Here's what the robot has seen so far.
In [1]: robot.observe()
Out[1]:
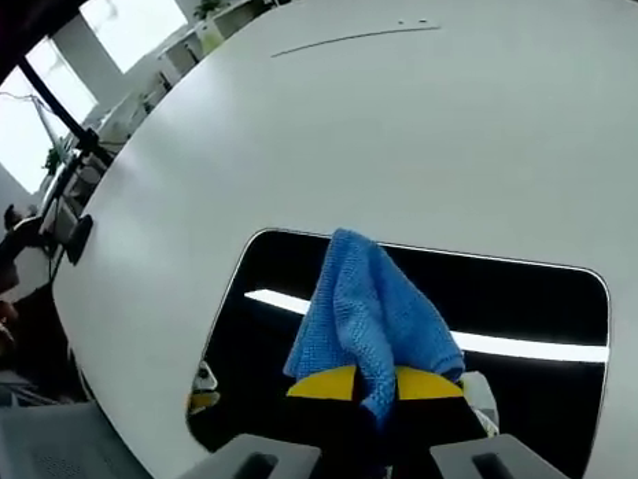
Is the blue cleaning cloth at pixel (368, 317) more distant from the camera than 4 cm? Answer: yes
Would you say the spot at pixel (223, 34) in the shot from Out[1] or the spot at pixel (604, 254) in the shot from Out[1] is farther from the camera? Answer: the spot at pixel (223, 34) in the shot from Out[1]
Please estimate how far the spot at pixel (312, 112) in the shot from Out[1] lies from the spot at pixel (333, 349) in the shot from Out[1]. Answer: 23.6 cm
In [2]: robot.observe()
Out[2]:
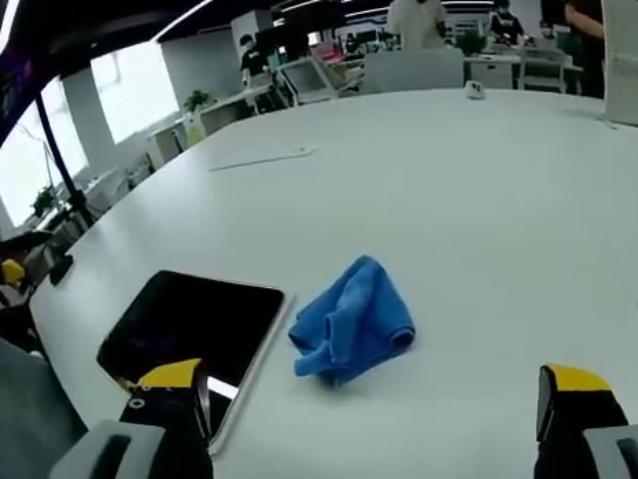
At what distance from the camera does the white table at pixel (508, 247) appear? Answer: 22.3 cm
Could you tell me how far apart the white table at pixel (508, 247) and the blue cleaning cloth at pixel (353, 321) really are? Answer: 16.5 cm
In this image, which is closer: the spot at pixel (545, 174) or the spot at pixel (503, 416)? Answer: the spot at pixel (503, 416)
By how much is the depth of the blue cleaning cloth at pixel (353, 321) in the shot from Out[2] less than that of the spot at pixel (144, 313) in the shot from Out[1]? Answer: 5.4 cm
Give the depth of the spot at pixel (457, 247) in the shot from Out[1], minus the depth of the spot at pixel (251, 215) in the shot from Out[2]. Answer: -26.6 cm
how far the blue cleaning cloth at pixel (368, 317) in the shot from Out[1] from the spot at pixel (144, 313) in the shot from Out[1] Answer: 22.7 cm
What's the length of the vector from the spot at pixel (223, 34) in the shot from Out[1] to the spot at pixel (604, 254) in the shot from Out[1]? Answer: 411.1 cm
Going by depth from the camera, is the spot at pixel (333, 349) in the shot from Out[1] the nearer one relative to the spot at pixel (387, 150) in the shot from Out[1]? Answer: yes
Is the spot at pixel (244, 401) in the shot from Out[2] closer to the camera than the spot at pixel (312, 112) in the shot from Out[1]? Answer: yes
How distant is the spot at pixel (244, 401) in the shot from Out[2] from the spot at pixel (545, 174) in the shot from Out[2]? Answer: 43.1 cm
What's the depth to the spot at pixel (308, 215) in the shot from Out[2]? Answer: 36.1 cm
